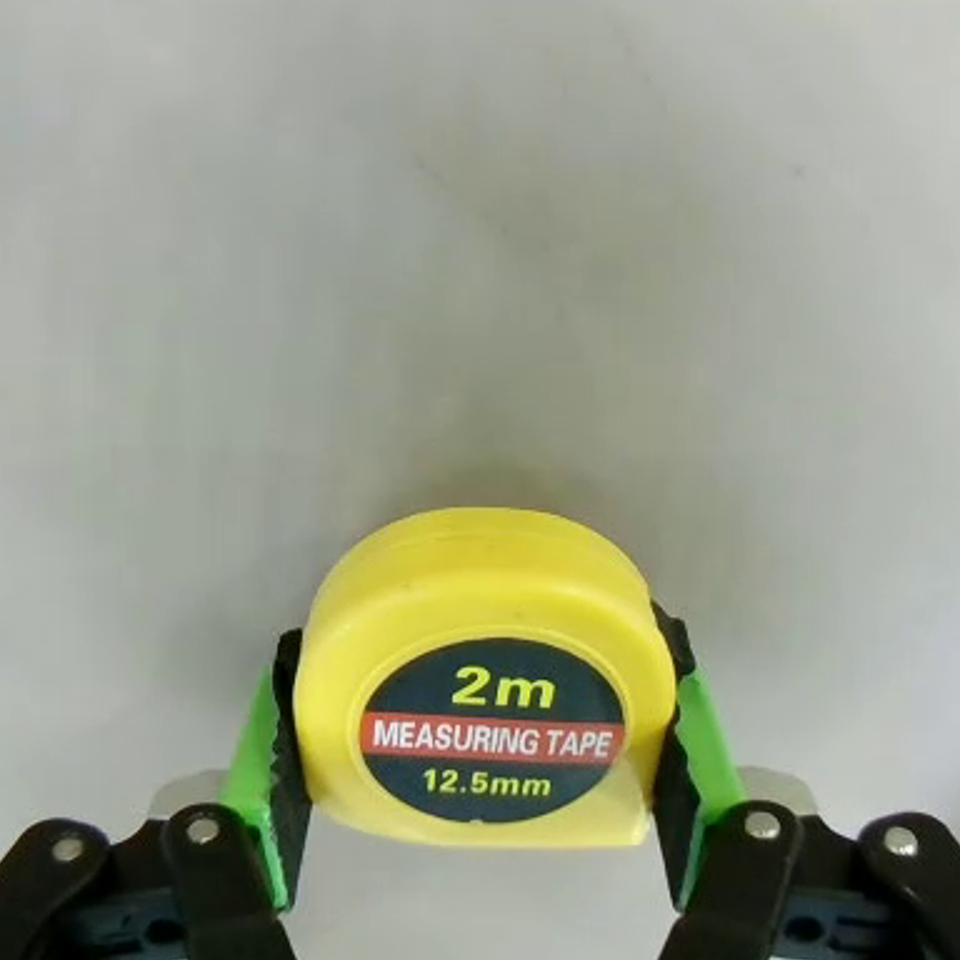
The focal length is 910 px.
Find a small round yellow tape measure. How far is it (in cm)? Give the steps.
Location: (483, 693)
Opposite edges: (298, 677), (673, 677)
Size in pixels = 673 - 298 = 375 px
True size ~ 5.1 cm
Depth = focal length * true size / size in pixels = 910 * 5.1 / 375 = 12.4 cm
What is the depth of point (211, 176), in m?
0.14
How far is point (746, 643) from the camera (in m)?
0.18
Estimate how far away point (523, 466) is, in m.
0.16
